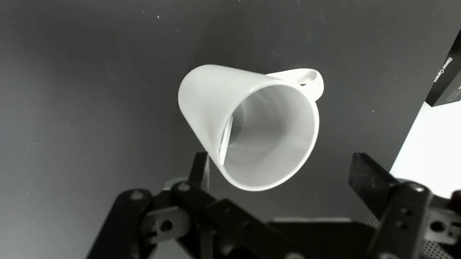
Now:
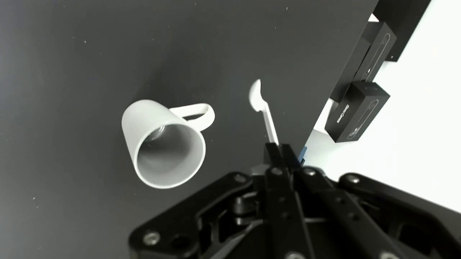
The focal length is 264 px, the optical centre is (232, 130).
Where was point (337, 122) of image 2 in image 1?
[435, 81]
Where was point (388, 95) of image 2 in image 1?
out of view
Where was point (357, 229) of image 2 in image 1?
on the gripper
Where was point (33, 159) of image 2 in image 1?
[118, 176]
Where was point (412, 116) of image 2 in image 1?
out of view
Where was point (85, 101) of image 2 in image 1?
[166, 97]
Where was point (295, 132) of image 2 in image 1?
[408, 101]
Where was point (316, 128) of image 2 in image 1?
hidden
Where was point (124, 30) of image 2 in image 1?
out of view
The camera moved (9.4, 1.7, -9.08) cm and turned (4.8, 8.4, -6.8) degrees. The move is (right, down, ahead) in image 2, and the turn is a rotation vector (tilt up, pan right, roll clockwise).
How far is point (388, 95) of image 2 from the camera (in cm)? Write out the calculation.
Same point in image 1: out of view, so can't triangulate
Depth by eye ≈ 81.0 cm
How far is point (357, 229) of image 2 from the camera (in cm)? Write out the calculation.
Same point in image 1: it moves with the camera, so can't triangulate
Depth by eye ≈ 8.2 cm
